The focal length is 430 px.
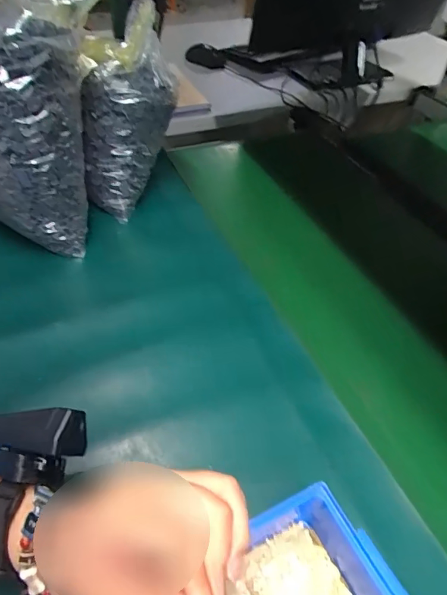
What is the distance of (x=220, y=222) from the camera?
0.606 metres

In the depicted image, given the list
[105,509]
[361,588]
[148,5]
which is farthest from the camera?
[148,5]

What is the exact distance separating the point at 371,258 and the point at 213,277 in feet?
0.828

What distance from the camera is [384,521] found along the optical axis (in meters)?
0.354

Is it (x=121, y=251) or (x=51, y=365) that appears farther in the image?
(x=121, y=251)

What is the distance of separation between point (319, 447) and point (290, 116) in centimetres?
69.4

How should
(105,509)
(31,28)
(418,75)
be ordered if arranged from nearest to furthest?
1. (105,509)
2. (31,28)
3. (418,75)

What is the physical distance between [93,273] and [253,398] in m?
0.255

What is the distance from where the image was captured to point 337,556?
0.318 metres

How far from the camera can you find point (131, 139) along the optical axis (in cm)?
54.3

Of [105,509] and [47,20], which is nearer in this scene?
[105,509]

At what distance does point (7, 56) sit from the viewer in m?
0.395

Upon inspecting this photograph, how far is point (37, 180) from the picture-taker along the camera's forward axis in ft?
1.545

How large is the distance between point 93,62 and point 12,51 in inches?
5.52

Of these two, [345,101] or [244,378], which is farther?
[345,101]

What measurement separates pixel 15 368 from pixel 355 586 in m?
0.354

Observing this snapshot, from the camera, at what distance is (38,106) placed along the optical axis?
430mm

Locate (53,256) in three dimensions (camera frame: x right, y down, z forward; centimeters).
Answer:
(-21.5, -5.2, 53.4)

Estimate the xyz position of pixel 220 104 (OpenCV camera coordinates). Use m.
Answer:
(-0.008, -0.416, 0.920)

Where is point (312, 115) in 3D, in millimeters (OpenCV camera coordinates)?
(177, -368, 871)

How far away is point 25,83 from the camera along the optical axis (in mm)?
410

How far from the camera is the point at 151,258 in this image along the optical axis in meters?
0.560

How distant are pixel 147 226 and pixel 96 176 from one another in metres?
0.095
